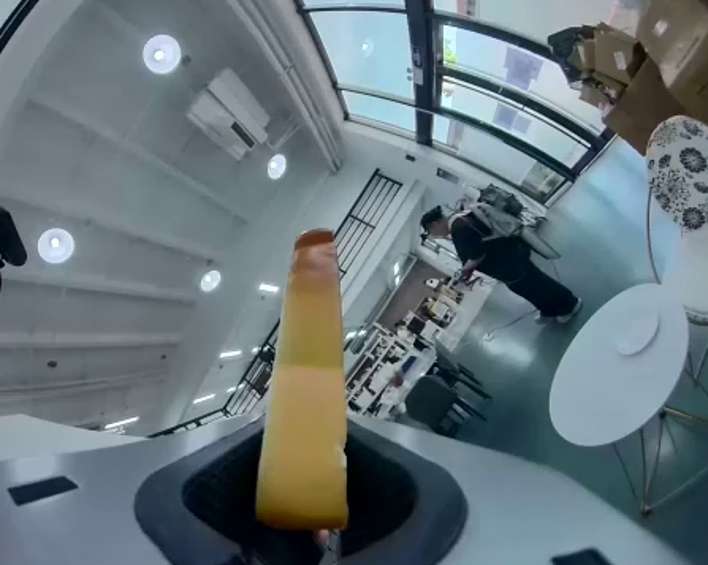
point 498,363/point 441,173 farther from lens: point 441,173
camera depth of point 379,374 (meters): 5.16
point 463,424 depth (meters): 2.36
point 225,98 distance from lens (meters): 2.97
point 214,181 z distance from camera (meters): 4.37
